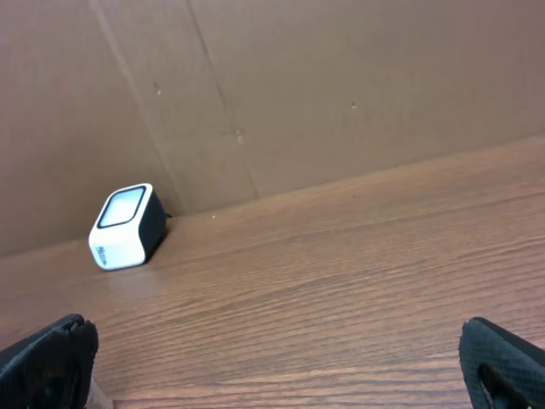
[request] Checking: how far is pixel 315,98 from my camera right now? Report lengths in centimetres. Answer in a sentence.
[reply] Judging by eye, pixel 315,98 is 57.0 cm from the camera.
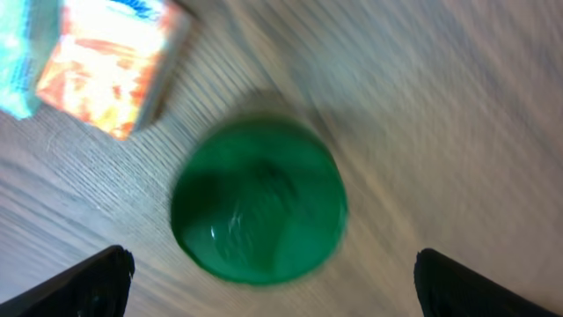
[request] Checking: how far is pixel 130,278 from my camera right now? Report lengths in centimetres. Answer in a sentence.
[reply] Judging by eye, pixel 130,278 is 9.6 cm from the camera.
